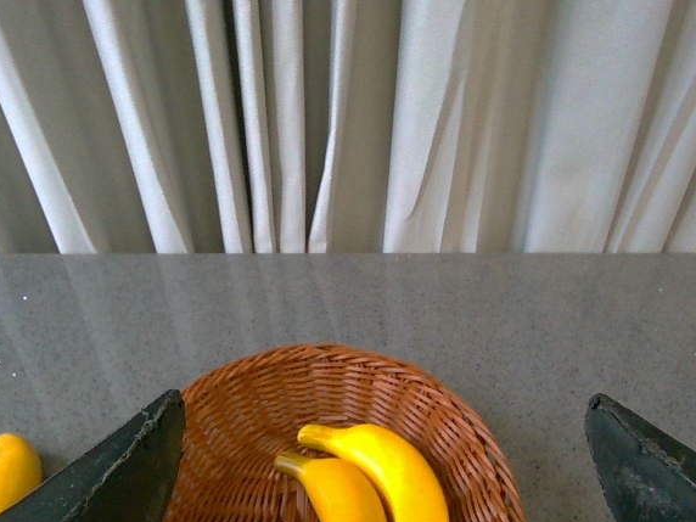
- 500 millimetres forward along the gripper axis — would that still leave it short of the wicker basket at (358, 371)?
- No.
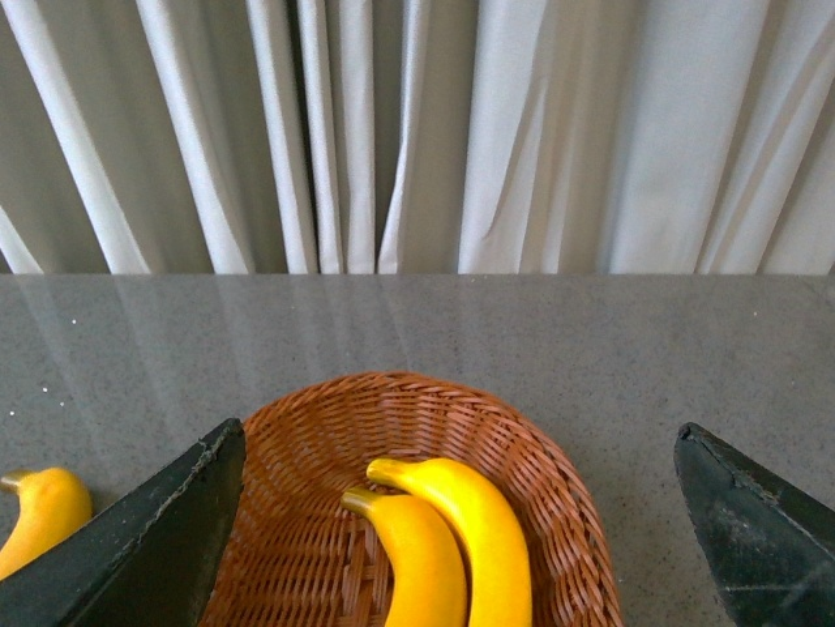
- 64 millimetres forward along the gripper axis — would that still leave it short of the banana basket at (547, 497)?
- Yes.
